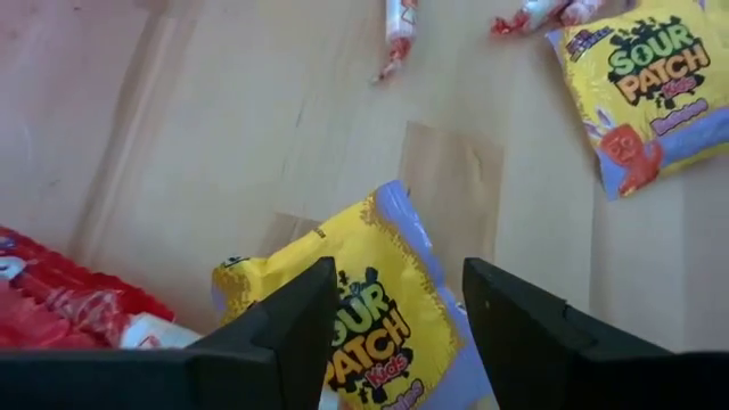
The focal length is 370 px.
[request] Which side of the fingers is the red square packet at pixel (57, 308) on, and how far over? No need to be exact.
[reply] 0.09 metres left
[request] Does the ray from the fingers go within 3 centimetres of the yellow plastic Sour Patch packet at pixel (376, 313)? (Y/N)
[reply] Y
